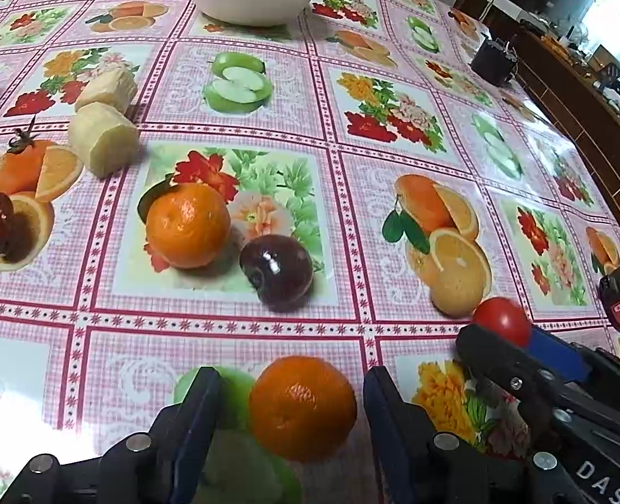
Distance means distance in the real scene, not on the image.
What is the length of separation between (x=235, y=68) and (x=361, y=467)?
0.267 metres

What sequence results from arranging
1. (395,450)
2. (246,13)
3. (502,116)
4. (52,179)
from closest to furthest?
(395,450)
(52,179)
(246,13)
(502,116)

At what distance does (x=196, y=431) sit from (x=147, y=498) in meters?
0.027

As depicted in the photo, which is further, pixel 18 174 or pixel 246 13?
pixel 246 13

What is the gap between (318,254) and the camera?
0.167m

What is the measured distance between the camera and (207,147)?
0.186 m

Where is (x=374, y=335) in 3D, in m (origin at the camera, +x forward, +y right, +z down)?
(0.152, 0.029, 0.037)

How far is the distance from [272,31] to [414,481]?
1.160ft

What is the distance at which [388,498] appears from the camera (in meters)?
0.112

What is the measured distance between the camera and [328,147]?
21.4 centimetres

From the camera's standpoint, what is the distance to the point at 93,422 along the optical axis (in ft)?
0.319

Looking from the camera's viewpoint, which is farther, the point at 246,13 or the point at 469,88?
the point at 469,88

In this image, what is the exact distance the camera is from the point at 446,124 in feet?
0.935

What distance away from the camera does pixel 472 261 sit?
199 mm

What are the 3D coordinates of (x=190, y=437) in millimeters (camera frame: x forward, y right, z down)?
(77, -31, 47)

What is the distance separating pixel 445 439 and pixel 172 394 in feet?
0.311

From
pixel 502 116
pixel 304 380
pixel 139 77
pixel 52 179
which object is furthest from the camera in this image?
pixel 502 116

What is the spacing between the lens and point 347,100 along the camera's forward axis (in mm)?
253

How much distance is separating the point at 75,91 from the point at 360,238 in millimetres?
217

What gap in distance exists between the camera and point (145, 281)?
134 millimetres

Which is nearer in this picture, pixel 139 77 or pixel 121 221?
pixel 121 221

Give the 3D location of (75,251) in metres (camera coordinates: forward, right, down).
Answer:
(0.131, -0.104, -0.003)

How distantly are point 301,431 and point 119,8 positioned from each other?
41.2cm
